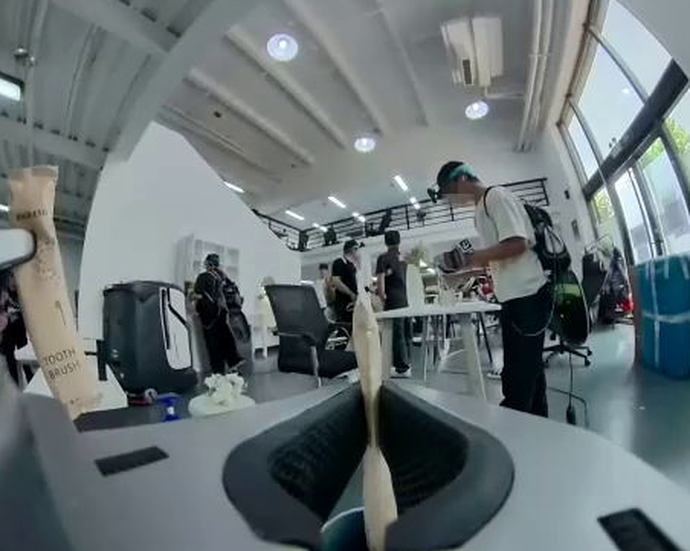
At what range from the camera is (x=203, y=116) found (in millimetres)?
4646

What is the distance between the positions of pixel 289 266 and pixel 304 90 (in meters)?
4.124

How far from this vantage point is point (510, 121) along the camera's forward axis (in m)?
4.024

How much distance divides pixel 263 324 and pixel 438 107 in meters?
5.973

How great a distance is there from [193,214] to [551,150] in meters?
6.577

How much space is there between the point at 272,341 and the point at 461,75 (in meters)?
5.578

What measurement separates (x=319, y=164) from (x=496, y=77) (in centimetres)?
526.9

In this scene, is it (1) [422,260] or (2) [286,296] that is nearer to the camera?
(1) [422,260]

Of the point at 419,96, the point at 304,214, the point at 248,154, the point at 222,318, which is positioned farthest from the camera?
the point at 304,214

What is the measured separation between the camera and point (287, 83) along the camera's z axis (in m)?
4.147

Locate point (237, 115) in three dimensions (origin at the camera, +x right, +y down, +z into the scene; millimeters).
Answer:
(-2750, -3879, 4836)

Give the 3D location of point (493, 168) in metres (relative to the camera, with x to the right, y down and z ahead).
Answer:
(3.372, -2.496, 4.350)

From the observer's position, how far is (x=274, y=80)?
4.144m

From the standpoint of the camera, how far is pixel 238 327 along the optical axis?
2851 millimetres

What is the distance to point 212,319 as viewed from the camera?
8.715 feet

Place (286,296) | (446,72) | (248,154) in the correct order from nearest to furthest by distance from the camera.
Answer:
(286,296)
(446,72)
(248,154)

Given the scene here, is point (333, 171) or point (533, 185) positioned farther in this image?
point (333, 171)

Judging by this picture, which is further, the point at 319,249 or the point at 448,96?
the point at 319,249

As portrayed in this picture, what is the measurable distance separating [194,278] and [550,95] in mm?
6471

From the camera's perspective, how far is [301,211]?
7.477m

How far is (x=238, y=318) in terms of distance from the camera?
289.0 centimetres

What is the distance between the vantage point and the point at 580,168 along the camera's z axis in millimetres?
2641

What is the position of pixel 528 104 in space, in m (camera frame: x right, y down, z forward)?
(3.330, -3.252, 2.871)
